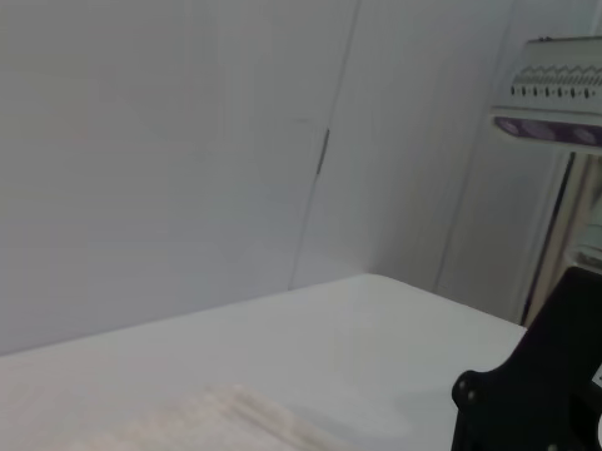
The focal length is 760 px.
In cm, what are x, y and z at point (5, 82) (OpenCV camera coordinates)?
(-15.6, -7.6, 40.9)

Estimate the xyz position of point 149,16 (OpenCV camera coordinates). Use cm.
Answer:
(-9.4, -12.9, 47.4)

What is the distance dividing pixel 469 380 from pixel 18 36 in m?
0.294

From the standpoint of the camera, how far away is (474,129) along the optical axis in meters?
0.996

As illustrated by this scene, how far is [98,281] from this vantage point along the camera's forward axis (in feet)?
1.687

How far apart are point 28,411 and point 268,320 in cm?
25.9

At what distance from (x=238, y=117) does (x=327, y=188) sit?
6.77 inches

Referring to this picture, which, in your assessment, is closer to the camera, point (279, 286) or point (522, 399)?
point (522, 399)

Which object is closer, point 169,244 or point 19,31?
point 19,31

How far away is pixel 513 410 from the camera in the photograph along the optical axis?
35.7cm

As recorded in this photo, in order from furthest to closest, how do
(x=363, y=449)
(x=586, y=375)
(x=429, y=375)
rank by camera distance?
1. (x=429, y=375)
2. (x=363, y=449)
3. (x=586, y=375)

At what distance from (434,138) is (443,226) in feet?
0.510

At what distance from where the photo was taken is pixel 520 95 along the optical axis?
1.082ft

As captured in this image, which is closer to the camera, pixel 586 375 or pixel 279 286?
pixel 586 375

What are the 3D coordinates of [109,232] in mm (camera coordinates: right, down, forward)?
(-126, 4, 507)

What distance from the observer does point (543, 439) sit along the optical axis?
337 millimetres

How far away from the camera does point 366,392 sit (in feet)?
1.749

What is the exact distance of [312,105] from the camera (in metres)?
0.660

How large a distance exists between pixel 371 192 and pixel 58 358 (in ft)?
1.358

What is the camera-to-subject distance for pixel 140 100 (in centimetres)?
49.2

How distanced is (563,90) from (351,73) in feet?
1.324

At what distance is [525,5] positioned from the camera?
1.007m

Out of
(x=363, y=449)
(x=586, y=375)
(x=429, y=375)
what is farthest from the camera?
(x=429, y=375)
